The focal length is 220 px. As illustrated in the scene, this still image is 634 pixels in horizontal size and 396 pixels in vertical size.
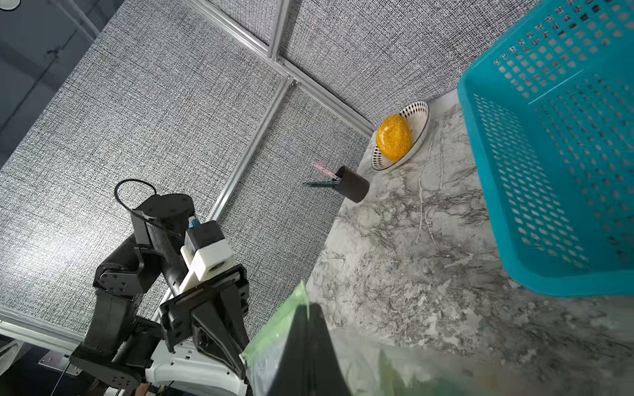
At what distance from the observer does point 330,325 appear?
56.7 cm

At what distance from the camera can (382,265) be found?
1.632 ft

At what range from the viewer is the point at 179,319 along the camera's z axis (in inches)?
9.29

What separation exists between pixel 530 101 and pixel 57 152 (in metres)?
1.146

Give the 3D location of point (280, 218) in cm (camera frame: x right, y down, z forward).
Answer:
(-11.1, 9.4, 85.2)

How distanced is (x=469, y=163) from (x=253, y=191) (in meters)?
0.655

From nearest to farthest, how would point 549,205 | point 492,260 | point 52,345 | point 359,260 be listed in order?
point 549,205 → point 492,260 → point 359,260 → point 52,345

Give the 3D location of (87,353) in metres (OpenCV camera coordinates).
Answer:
(-0.349, 0.238, 0.349)

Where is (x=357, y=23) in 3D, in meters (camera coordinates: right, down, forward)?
(0.128, -0.416, 0.586)

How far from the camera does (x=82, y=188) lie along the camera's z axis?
671mm

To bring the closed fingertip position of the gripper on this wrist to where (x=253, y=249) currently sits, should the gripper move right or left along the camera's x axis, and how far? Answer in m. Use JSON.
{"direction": "left", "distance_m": 0.205}

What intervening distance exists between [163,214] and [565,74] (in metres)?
0.589

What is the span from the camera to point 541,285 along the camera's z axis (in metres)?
0.171

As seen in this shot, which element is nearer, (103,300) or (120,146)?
(103,300)

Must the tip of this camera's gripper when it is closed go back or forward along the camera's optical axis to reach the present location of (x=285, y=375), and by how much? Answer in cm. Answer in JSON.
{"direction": "back", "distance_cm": 3.5}

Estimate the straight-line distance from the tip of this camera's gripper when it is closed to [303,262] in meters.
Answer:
0.797

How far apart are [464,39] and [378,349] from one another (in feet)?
2.066

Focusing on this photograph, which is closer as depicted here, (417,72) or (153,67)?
(417,72)

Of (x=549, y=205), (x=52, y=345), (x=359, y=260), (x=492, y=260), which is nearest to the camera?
(x=549, y=205)

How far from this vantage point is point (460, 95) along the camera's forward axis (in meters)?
0.361

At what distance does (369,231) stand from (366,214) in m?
0.068

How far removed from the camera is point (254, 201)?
825mm

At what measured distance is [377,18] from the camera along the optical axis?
0.550 m

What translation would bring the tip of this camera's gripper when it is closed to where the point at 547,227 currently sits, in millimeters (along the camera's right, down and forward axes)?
(246, -16, 133)

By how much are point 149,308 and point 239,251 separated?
12.25 inches

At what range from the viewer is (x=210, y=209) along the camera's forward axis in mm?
774

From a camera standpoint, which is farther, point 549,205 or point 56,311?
point 56,311
